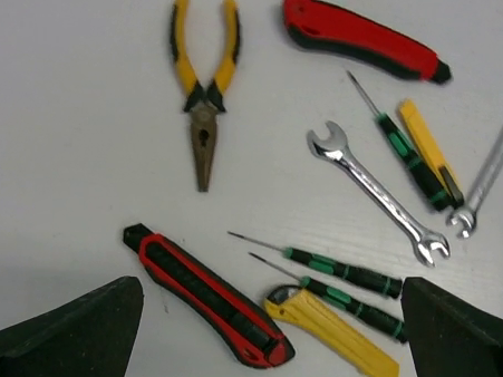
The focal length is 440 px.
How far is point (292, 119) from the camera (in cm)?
36.4
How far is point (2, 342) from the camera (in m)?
0.088
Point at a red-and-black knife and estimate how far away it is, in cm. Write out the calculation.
Location: (318, 25)
Endpoints: (283, 15), (447, 65)
Size in pixels = √((447 - 283)² + (65 - 15)²) = 171 px
Actual size ≈ 14.9 cm
Distance from the camera = focal length × actual size / size in pixels = 440 × 14.9 / 171 = 38.3 cm
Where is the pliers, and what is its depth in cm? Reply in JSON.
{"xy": [203, 103], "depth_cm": 34.4}
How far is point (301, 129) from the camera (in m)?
0.364
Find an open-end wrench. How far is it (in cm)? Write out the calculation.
Location: (332, 148)
Endpoints: (326, 139), (432, 251)
Size in pixels = √((432 - 326)² + (251 - 139)²) = 154 px
Actual size ≈ 13.0 cm
Distance from the camera = focal length × actual size / size in pixels = 440 × 13.0 / 154 = 37.1 cm
